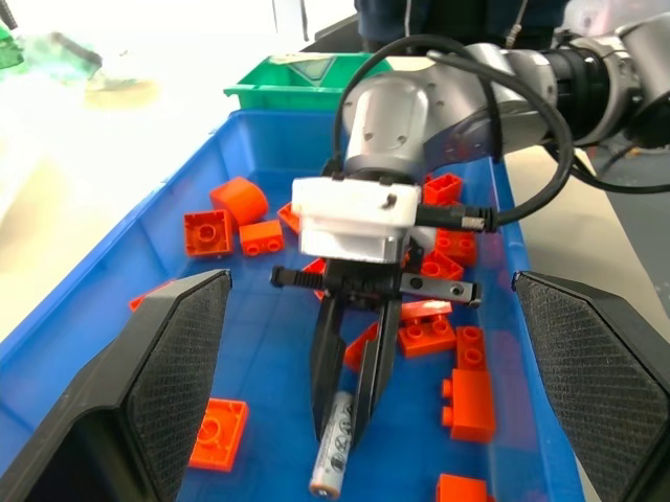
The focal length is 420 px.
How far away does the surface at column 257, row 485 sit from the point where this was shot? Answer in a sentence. It's roughly 18.7 centimeters from the lens.
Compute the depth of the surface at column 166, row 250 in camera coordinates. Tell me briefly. Looks like 28.1 centimeters.
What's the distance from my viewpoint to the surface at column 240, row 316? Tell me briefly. About 26.6 centimeters.
